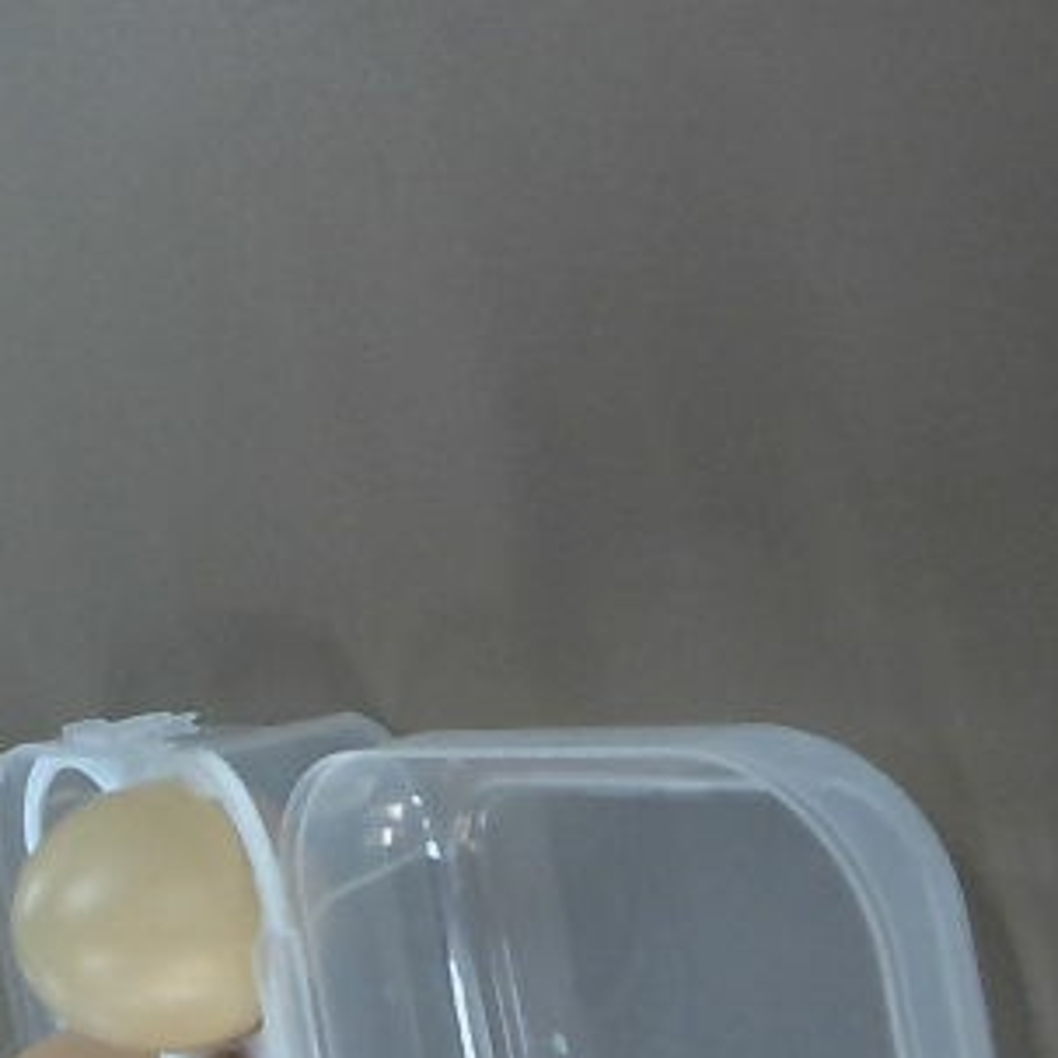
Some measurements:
estimated depth of the egg at column 134, row 895 = 25cm
the egg at column 134, row 895 grasp width = 4cm
